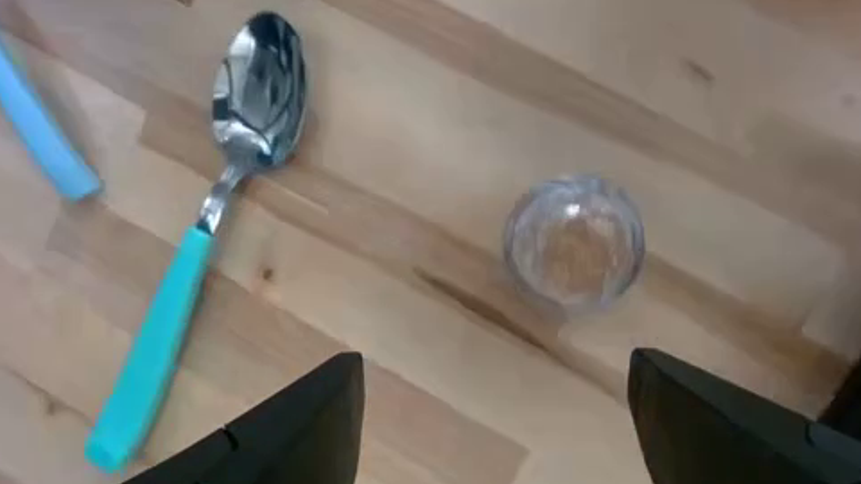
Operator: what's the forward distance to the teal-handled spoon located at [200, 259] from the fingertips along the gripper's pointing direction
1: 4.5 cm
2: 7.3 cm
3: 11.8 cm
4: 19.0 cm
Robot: 3: 11.8 cm
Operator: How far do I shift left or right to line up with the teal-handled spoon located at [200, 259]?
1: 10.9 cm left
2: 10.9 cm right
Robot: 1: 10.9 cm left
